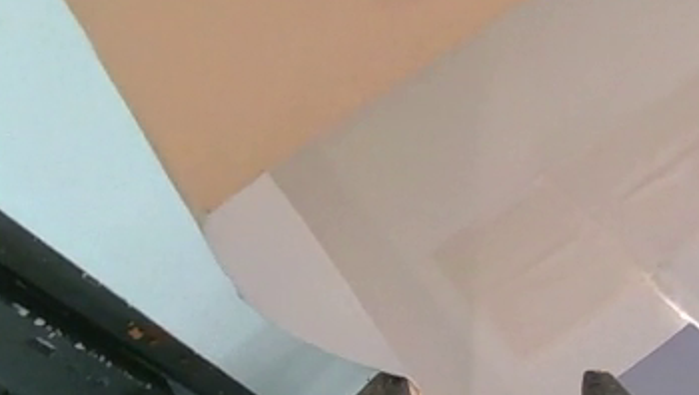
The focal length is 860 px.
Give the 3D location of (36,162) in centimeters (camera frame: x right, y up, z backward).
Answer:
(-13.7, 1.4, -41.9)

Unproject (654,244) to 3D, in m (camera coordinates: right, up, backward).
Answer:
(0.074, -0.011, -0.201)

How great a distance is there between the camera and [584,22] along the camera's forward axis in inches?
8.67

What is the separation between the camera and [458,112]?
216mm

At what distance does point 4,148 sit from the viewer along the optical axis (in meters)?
0.41

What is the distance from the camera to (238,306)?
1.810 feet

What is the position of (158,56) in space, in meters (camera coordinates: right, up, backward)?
(-0.022, 0.016, -0.109)

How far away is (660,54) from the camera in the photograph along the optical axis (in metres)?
0.22

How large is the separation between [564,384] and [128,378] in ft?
1.30

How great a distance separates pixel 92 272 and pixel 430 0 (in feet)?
1.32

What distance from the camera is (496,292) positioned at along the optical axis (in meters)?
0.20

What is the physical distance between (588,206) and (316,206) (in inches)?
2.62

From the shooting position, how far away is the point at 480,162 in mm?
215

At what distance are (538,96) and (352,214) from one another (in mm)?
57

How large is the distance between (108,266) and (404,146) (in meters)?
0.30

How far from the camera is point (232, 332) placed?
56.5 cm

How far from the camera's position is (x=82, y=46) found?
39.3cm

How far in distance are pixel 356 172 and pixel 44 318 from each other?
0.32 metres
